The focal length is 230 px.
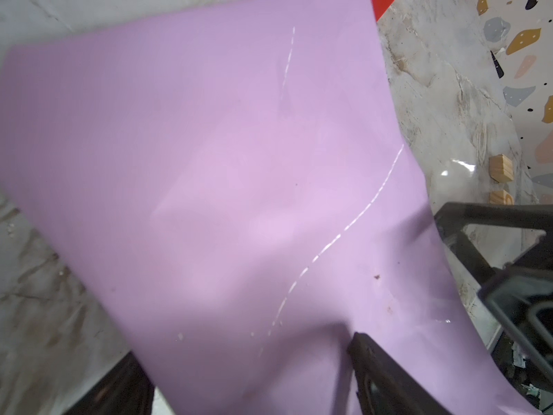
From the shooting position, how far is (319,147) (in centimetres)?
8.9

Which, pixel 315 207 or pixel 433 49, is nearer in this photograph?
pixel 315 207

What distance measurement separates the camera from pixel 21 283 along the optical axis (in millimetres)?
95

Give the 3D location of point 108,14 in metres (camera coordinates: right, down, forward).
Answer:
(-0.099, -0.106, 0.132)

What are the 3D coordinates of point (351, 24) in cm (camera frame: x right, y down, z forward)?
(2.8, -6.5, 9.6)

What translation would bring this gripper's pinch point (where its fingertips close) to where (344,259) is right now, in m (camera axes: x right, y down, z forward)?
(0.036, -0.036, 0.003)

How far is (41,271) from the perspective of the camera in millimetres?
100

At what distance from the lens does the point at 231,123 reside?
0.071 meters

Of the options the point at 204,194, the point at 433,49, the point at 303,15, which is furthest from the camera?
the point at 433,49

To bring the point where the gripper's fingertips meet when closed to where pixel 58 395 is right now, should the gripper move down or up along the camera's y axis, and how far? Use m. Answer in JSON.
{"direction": "down", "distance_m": 0.027}

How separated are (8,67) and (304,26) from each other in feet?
0.466

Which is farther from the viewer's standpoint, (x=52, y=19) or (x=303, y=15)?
(x=52, y=19)

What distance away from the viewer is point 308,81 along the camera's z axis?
0.088 m

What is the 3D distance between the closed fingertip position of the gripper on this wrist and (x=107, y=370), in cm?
8.1

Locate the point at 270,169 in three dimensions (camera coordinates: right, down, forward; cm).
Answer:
(-0.2, -1.1, 7.7)

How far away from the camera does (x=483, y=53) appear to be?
0.419m

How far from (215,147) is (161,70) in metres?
0.025

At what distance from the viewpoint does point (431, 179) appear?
287 mm

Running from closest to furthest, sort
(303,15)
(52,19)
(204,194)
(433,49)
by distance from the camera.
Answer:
1. (204,194)
2. (303,15)
3. (52,19)
4. (433,49)

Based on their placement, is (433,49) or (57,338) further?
(433,49)

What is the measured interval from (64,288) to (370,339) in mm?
140

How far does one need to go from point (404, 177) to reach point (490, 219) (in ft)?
0.225

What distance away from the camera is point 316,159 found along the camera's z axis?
0.088 m

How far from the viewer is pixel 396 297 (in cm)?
10.6

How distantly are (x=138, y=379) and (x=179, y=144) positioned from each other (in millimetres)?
74

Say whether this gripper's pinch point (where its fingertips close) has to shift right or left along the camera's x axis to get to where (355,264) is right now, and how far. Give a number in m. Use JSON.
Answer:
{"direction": "right", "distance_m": 0.041}

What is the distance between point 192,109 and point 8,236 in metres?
0.111
